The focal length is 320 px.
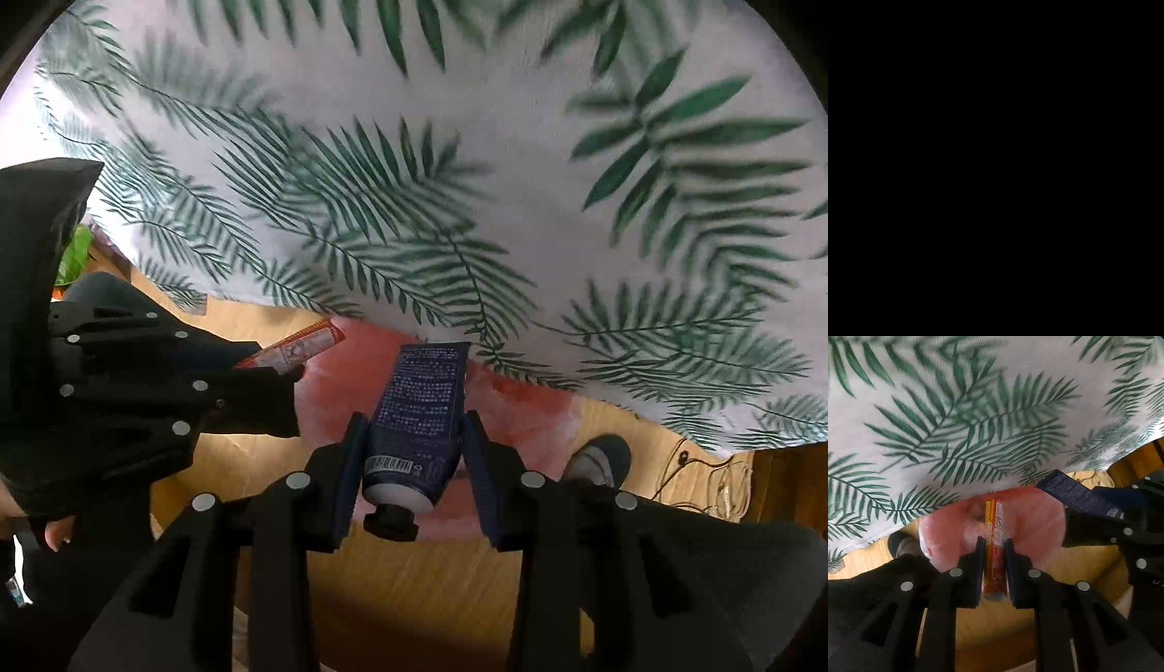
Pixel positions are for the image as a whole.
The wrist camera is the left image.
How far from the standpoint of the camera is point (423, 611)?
1.568 ft

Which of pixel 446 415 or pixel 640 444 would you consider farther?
pixel 640 444

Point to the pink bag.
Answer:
(518,418)

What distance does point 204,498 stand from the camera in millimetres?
61

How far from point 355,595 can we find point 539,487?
26.48 inches

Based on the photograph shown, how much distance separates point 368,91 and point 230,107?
0.072m

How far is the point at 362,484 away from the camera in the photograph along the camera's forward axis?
0.098 metres

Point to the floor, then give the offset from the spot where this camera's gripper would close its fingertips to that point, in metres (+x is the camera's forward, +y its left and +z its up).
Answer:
(415, 584), offset (0.373, -0.009, -0.435)

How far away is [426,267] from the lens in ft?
0.578

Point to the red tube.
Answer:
(295, 348)

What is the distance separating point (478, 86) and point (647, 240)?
7.5 centimetres

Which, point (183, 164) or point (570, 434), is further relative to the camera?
point (570, 434)

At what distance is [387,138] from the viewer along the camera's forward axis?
98mm

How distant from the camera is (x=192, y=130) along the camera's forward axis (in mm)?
110

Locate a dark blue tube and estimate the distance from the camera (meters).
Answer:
(422,408), 0.116 meters

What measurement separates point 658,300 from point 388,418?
0.408 ft

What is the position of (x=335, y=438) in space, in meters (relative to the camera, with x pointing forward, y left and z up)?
(0.367, 0.089, -0.111)

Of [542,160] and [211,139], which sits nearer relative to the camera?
[542,160]

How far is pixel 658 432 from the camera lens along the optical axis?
0.489 m

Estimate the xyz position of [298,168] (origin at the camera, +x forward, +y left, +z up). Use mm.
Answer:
(130, 54, 85)

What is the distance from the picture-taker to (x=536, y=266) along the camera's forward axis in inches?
5.12
